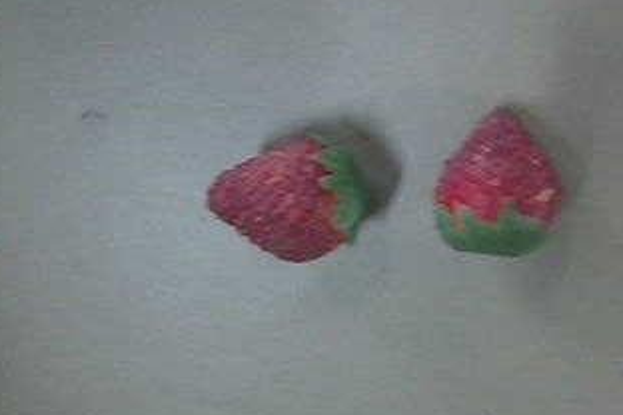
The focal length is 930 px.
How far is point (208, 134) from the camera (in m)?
0.252
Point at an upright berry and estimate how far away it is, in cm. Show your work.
Location: (496, 186)
Endpoints: (455, 248), (541, 148)
Span in the image = sqrt((541 - 455)**2 + (248 - 148)**2) = 132 px
Real span ~ 3.3 cm
Distance from the camera = focal length * real span / span in the image = 930 * 3.3 / 132 = 23.2 cm
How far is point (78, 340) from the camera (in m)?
0.273
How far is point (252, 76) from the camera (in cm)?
24.7
